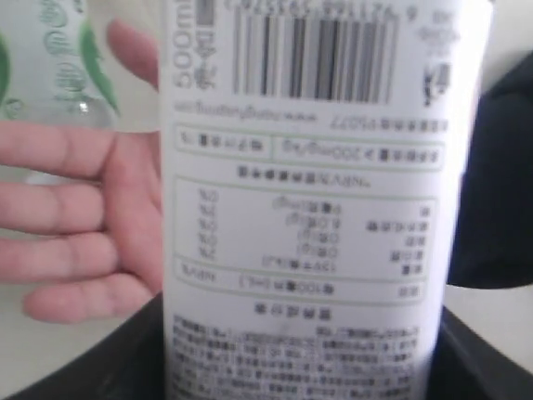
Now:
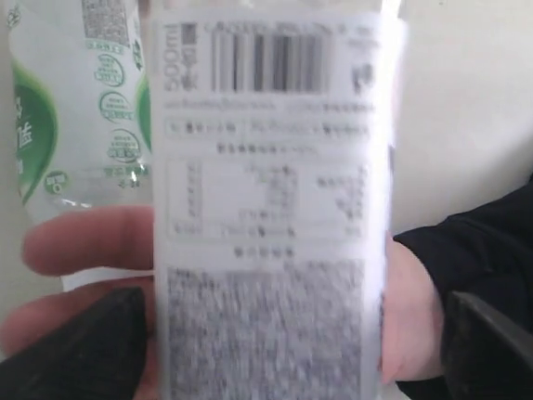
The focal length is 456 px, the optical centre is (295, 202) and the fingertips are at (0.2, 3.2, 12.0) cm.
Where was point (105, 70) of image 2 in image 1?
[48, 13]
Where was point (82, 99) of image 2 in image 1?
[29, 38]
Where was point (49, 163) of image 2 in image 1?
[7, 92]
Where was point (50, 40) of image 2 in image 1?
out of view
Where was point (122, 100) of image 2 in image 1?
[65, 38]
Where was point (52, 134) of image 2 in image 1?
[6, 69]
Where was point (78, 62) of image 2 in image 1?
[25, 9]
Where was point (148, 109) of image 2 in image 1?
[92, 50]
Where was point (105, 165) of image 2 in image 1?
[54, 93]
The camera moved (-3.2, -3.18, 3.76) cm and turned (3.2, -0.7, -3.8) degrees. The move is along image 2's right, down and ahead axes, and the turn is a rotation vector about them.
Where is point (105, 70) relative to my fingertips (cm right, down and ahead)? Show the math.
Same point in image 1: (48, 13)
Lens distortion: small
Corrected for the turn = (48, 13) rotated by (-3.2, 0.7, 3.8) degrees = (72, 28)
Parallax in y = 28 - 70 = -42 px
Pixels from centre = 28 - 202 = -174 px
Depth = (focal length * move down - pixels from centre * move ahead) / parallax = (456 * (-3.18) - (-174) * 3.76) / (-42) = (-1450.08 - (-654.24)) / (-42) = -795.84 / (-42) = 18.9 cm
Right of the camera ≈ -7.8 cm
Down from the camera ≈ -5.4 cm
From the fingertips = (right, down, depth) - fingertips = (-7.8, -5.4, 18.9) - (0.2, 3.2, 12.0) = (-8.0, -8.6, 6.9) cm
Between the fingers? no
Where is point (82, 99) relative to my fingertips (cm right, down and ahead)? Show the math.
Same point in image 1: (29, 38)
Lens distortion: small
Corrected for the turn = (29, 38) rotated by (-3.2, 0.7, 3.8) degrees = (52, 51)
Parallax in y = 51 - 99 = -48 px
Pixels from centre = 51 - 202 = -151 px
Depth = (focal length * move down - pixels from centre * move ahead) / parallax = (456 * (-3.18) - (-151) * 3.76) / (-48) = (-1450.08 - (-567.76)) / (-48) = -882.32 / (-48) = 18.4 cm
Right of the camera = (x - centre x) * depth / focal length = (82 - 295) * 18.4 / 456 = -8.6 cm
Down from the camera = (y - centre y) * depth / focal length = (99 - 202) * 18.4 / 456 = -4.2 cm
From the fingertips = (right, down, depth) - fingertips = (-8.6, -4.2, 18.4) - (0.2, 3.2, 12.0) = (-8.8, -7.4, 6.4) cm
Between the fingers? no
